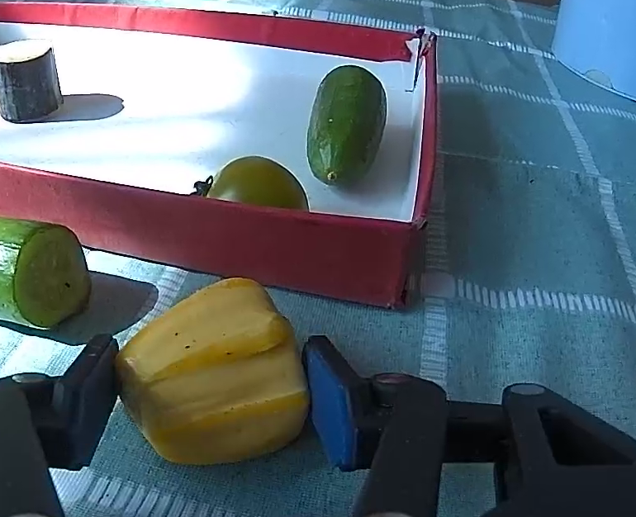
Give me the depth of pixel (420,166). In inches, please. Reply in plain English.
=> Pixel (420,166) lies at roughly 8.9 in from the camera.
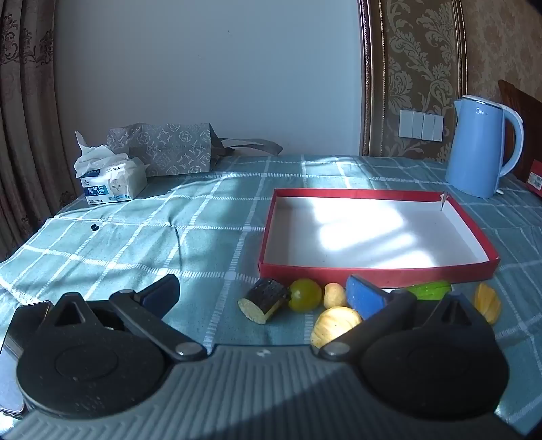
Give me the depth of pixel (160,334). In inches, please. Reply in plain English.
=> Pixel (160,334) lies at roughly 2.6 in from the camera.
